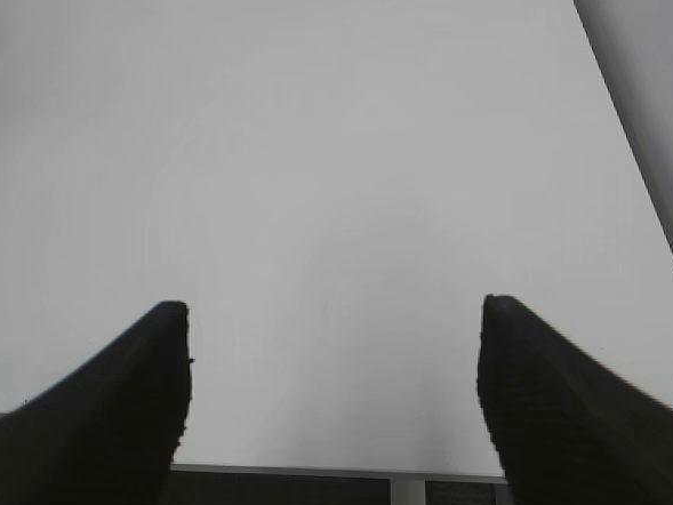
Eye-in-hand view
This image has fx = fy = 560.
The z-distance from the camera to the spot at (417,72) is 21.6 inches.
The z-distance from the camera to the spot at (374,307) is 15.9 inches.
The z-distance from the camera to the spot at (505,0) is 24.6 inches.
